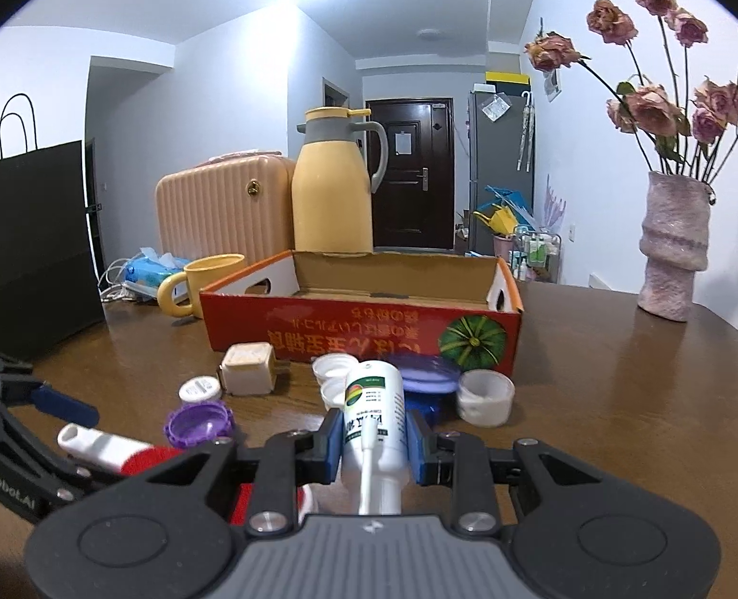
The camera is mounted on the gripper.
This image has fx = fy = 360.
Relative to the camera, the spot at (337, 503) sits at a depth of 18.3 centimeters.
The depth of the spot at (453, 263) exceeds that of the spot at (501, 350) by 21.3 centimeters.
In this image, the depth of the spot at (418, 183) is roughly 460.7 centimeters.
In the depth comparison of the spot at (229, 381) and the spot at (335, 104), the closer one is the spot at (229, 381).
The image puts the spot at (554, 403) at a depth of 26.9 centimeters.
The distance of the spot at (453, 263) from the spot at (418, 183) is about 441.0 centimeters.
